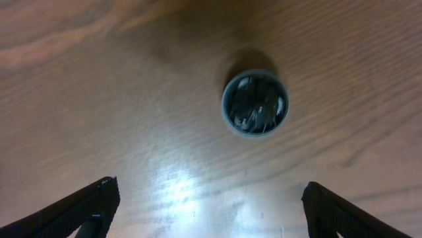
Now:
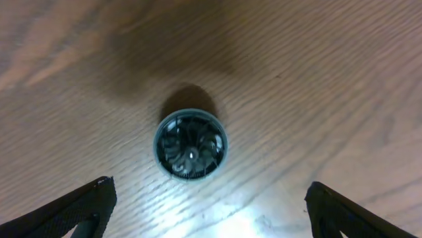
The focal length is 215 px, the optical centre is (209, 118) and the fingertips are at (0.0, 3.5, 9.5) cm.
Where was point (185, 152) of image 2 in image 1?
[254, 106]
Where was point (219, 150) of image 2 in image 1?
[279, 112]
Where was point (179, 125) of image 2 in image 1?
[249, 85]
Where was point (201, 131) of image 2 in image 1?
[268, 92]
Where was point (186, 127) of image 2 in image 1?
[256, 87]
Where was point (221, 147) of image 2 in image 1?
[282, 110]
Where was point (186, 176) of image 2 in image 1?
[246, 130]
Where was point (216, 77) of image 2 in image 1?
[280, 48]
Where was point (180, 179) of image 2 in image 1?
[239, 132]
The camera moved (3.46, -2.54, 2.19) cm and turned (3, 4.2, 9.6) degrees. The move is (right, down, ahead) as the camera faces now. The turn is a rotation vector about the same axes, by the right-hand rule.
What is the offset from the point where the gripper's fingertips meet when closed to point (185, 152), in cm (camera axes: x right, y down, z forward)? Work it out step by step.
In image 1: (254, 106)
Lens distortion: small
Corrected for the turn = (254, 106) rotated by (-3, -4.2, -9.6) degrees = (236, 111)
Parallax in x = 236 − 185 = 51 px
Pixels from centre = 236 − 209 = 27 px
Depth = (focal length × move right − pixels from centre × move ahead) / parallax = (215 × 3.46 − 27 × 2.19) / 51 = (743.9 − 59.13) / 51 = 684.77 / 51 = 13.4 cm
Right of the camera = (x − centre x) × depth / focal length = (185 − 209) × 13.4 / 215 = -1.5 cm
Down from the camera = (y − centre y) × depth / focal length = (152 − 118) × 13.4 / 215 = 2.1 cm
From the fingertips = (right, down, depth) − fingertips = (-1.5, 2.1, 13.4) − (0.0, 3.5, 9.5) = (-1.5, -1.4, 3.9) cm
Between the fingers? no
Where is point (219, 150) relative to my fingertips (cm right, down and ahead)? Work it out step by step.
In image 1: (279, 112)
Lens distortion: small
Corrected for the turn = (279, 112) rotated by (-3, -4.2, -9.6) degrees = (261, 113)
Parallax in x = 261 − 219 = 42 px
Pixels from centre = 261 − 209 = 52 px
Depth = (focal length × move right − pixels from centre × move ahead) / parallax = (215 × 3.46 − 52 × 2.19) / 42 = (743.9 − 113.88) / 42 = 630.02 / 42 = 15.0 cm
Right of the camera = (x − centre x) × depth / focal length = (219 − 209) × 15.0 / 215 = 0.7 cm
Down from the camera = (y − centre y) × depth / focal length = (150 − 118) × 15.0 / 215 = 2.2 cm
From the fingertips = (right, down, depth) − fingertips = (0.7, 2.2, 15.0) − (0.0, 3.5, 9.5) = (0.7, -1.3, 5.5) cm
Between the fingers? no
